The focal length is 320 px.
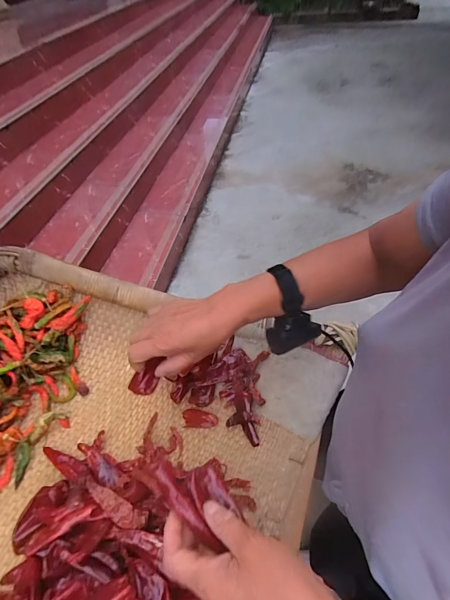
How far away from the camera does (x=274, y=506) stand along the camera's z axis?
1.248 ft

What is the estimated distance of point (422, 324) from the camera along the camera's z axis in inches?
9.29

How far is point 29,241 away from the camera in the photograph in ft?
5.227

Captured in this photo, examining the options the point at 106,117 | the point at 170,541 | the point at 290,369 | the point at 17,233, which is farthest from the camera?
the point at 106,117

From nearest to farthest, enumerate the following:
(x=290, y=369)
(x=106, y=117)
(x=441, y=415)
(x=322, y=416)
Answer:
1. (x=441, y=415)
2. (x=322, y=416)
3. (x=290, y=369)
4. (x=106, y=117)

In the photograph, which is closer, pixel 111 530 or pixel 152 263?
pixel 111 530

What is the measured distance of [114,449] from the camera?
473mm

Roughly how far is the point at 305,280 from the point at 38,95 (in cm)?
246.4

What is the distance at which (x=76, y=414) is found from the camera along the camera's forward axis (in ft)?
1.672

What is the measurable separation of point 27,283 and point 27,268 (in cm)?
3.6

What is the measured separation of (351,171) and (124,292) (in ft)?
8.381

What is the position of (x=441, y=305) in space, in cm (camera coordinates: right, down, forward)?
(14.9, 0.3, 22.1)

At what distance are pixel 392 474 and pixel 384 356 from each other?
9.0cm

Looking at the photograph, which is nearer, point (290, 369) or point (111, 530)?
point (111, 530)

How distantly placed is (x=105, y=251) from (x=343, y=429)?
1504 mm

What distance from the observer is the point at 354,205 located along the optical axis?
223.3 centimetres

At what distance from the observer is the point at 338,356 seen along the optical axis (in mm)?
500

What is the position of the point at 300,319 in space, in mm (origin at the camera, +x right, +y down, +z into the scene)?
(91, 23, 385)

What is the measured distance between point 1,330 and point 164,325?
32.4 cm

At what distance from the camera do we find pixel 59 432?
490mm

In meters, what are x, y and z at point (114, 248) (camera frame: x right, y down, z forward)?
(-0.575, -0.270, 1.668)

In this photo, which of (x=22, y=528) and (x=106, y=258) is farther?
(x=106, y=258)

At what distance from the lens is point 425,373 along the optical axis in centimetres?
22.5
